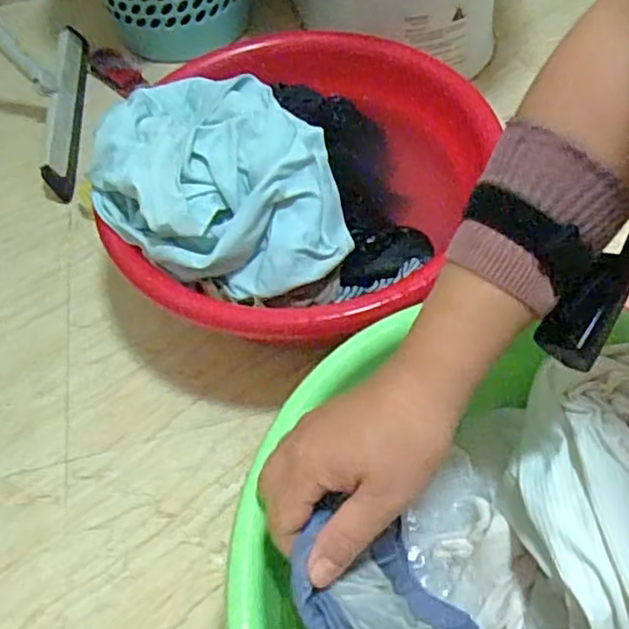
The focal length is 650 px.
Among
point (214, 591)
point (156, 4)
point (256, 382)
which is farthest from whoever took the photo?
point (156, 4)

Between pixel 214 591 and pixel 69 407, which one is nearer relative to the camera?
pixel 214 591

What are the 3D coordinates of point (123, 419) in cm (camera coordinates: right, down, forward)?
(-17.0, 9.1, 59.9)

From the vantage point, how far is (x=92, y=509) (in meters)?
0.555

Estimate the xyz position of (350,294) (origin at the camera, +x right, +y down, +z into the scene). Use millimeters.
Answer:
(30, -18, 545)

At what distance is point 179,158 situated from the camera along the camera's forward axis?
0.510 m

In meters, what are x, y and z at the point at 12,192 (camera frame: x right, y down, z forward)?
(-0.349, -0.142, 0.748)

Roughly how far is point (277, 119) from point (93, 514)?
35.6cm

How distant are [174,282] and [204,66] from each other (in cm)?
27.0

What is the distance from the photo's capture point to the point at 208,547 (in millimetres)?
533

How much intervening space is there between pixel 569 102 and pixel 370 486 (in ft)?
0.745

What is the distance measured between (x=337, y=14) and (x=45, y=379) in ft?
1.992

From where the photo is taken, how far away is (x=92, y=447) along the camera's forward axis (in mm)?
585

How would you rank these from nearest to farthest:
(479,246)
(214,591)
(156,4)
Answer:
(479,246), (214,591), (156,4)

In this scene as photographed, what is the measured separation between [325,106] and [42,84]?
0.357 meters

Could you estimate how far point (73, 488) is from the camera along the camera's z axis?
1.855 ft

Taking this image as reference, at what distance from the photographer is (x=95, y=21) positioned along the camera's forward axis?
861 millimetres

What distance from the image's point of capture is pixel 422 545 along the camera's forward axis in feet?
1.614

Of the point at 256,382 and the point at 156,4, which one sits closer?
the point at 256,382

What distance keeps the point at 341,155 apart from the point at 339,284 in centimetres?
17.2

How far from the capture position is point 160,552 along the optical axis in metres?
0.535

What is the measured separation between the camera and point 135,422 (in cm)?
59.7

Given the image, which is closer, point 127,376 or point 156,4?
point 127,376
